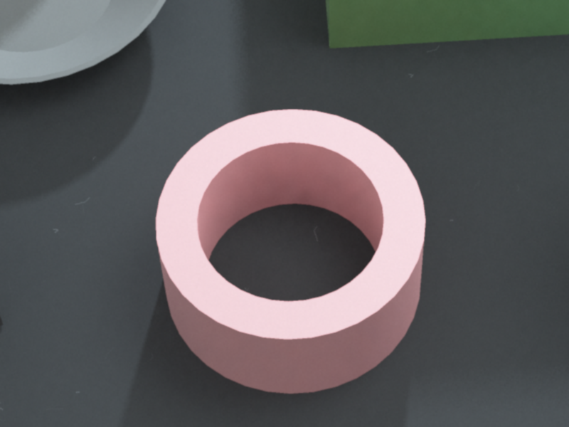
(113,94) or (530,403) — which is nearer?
(530,403)

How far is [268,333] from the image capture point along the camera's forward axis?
2.236 feet

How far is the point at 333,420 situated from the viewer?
0.714 meters

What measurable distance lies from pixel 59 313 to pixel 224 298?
9.0 centimetres

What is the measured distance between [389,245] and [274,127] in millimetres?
75

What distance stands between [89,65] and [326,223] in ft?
0.426

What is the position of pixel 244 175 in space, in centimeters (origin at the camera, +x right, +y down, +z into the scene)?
(-1.7, -1.6, 74.0)

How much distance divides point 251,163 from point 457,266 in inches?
3.93

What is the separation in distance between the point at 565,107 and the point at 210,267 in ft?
0.645

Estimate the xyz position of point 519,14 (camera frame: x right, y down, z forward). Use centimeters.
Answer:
(10.8, -9.1, 80.0)

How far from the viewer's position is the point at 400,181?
0.717 m

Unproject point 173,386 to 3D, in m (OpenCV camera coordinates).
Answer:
(-0.046, 0.072, 0.724)

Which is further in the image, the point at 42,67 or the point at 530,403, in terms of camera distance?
the point at 42,67

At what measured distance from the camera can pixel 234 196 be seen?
74.8 centimetres

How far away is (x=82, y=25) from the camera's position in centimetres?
82.0

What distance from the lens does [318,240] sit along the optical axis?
2.492 ft

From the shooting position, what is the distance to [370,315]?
0.685 meters

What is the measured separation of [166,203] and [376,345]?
4.08 inches

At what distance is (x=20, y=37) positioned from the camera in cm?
81.8

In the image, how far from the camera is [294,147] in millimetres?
732
